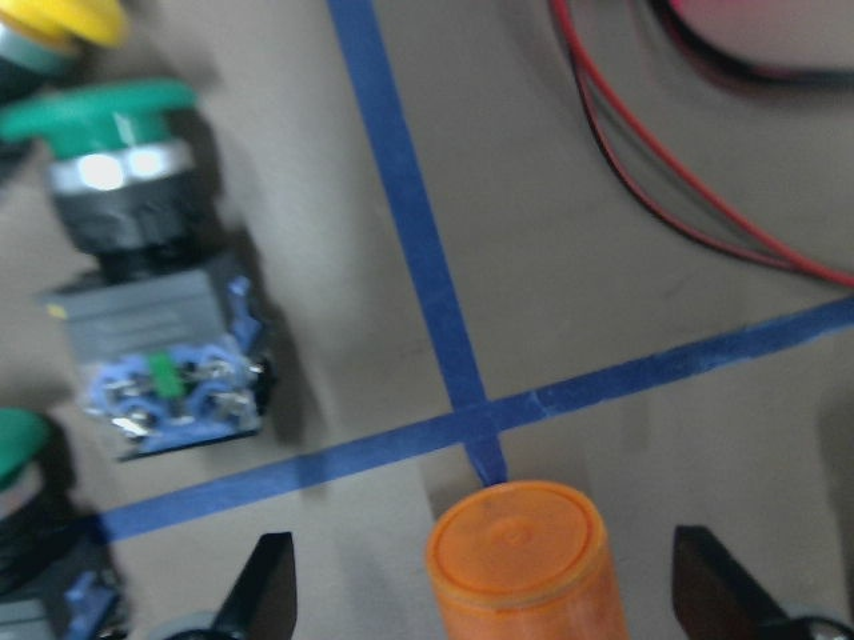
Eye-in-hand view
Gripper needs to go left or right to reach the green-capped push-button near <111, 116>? left
